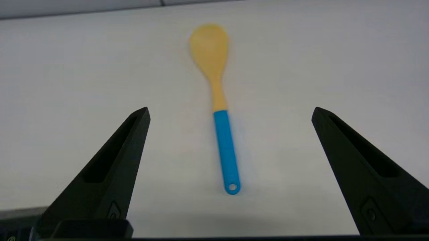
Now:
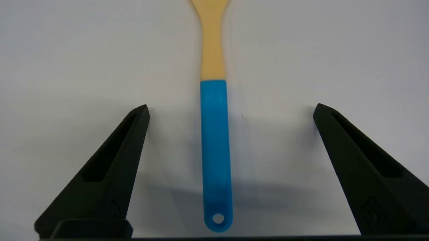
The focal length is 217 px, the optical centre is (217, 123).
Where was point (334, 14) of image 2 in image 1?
[273, 77]
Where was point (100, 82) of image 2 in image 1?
[158, 127]
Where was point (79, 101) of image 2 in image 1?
[148, 139]
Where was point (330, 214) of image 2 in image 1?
[291, 181]
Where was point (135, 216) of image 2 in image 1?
[182, 197]
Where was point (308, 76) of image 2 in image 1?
[265, 109]
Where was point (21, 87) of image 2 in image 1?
hidden
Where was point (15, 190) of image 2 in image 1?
hidden
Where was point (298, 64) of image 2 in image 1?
[259, 103]
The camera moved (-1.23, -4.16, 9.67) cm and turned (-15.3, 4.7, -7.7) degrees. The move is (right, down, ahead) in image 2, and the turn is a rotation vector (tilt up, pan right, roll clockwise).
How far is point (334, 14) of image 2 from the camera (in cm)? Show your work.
Same point in image 1: (273, 77)
Lens distortion: small
Without the rotation = (273, 77) rotated by (15.3, -4.7, 7.7) degrees = (269, 21)
Disparity in x = 269 − 334 = -65 px
Pixels from centre = 269 − 217 = 52 px
Depth = (focal length × move right − pixels from centre × move ahead) / disparity = (217 × (-1.23) − 52 × 9.67) / (-65) = (-266.91 − 502.84) / (-65) = -769.75 / (-65) = 11.8 cm
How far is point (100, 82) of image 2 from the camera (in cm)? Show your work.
Same point in image 1: (158, 127)
Lens distortion: small
Without the rotation = (158, 127) rotated by (15.3, -4.7, 7.7) degrees = (140, 57)
Disparity in x = 140 − 100 = 40 px
Pixels from centre = 140 − 217 = -77 px
Depth = (focal length × move right − pixels from centre × move ahead) / disparity = (217 × (-1.23) − (-77) × 9.67) / 40 = (-266.91 − (-744.59)) / 40 = 477.68 / 40 = 11.9 cm
